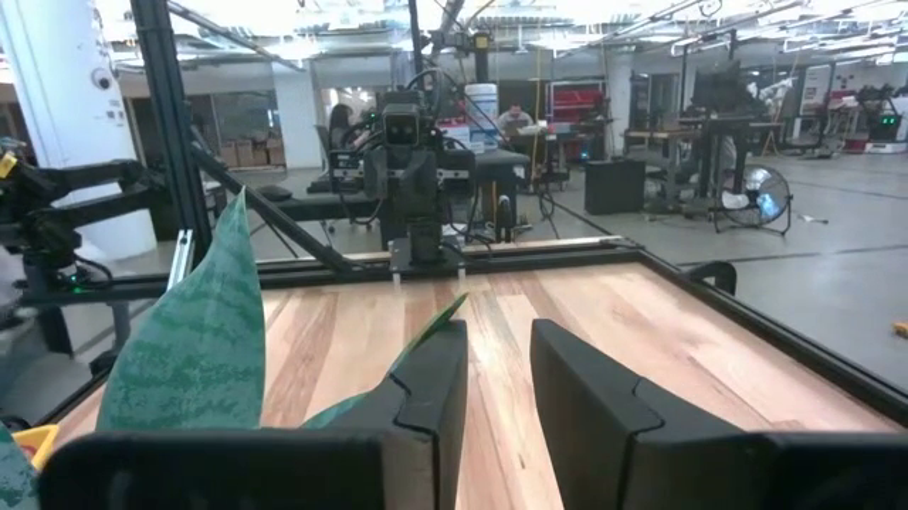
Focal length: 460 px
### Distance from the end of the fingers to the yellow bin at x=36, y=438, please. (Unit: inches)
From the end effector fingertips to the yellow bin at x=36, y=438 it is 15 inches.

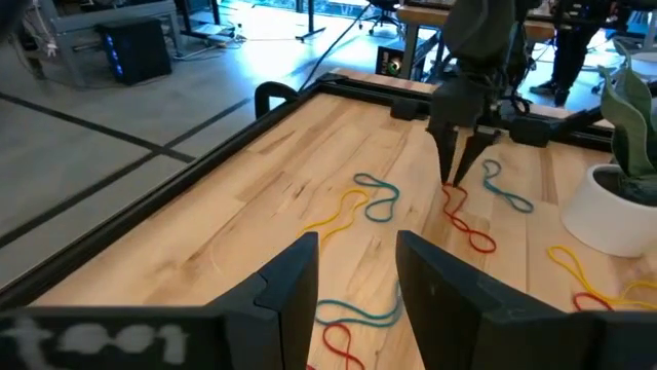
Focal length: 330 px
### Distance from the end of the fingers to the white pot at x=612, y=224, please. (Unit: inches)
From the end effector fingertips to the white pot at x=612, y=224 it is 17 inches.

